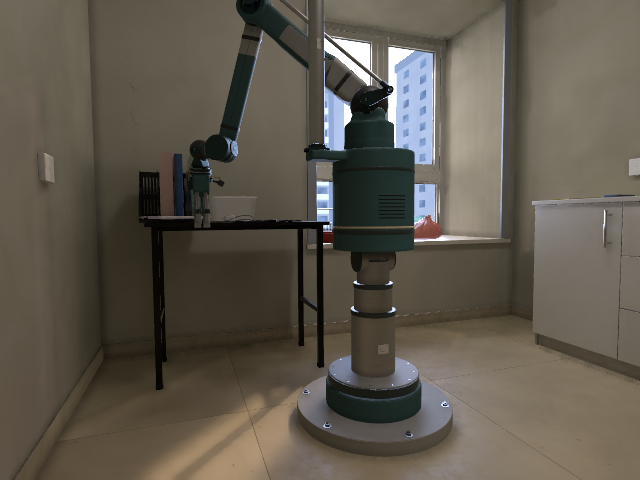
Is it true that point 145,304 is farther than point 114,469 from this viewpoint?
Yes

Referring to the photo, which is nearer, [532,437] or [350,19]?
[532,437]

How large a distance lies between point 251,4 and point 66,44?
755 millimetres

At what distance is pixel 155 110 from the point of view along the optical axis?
6.718ft

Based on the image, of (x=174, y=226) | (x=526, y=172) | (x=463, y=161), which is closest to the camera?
(x=174, y=226)

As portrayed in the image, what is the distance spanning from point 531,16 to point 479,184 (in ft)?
3.790

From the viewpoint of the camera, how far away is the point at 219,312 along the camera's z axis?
2.206m

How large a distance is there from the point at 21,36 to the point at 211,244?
1.243 m

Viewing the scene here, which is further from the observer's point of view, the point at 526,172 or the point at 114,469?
the point at 526,172

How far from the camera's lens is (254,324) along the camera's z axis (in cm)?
227.4

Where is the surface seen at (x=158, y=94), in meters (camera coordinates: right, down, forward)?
(-0.839, -0.756, 2.048)

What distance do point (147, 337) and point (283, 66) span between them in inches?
65.84

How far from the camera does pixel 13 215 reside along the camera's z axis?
1.029 m

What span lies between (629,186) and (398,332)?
1486 millimetres

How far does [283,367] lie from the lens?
1.895m

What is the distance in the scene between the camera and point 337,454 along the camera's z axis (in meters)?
1.196

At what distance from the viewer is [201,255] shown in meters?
2.159

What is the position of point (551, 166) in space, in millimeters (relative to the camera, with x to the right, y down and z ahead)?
(1491, -473, 2540)

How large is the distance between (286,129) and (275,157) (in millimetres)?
176

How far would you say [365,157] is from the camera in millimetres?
1272

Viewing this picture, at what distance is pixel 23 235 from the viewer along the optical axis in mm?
1090

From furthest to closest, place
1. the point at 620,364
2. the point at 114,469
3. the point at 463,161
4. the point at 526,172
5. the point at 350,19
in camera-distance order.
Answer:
the point at 463,161
the point at 350,19
the point at 526,172
the point at 620,364
the point at 114,469

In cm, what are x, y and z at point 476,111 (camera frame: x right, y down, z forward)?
(119.3, -97.9, 300.6)
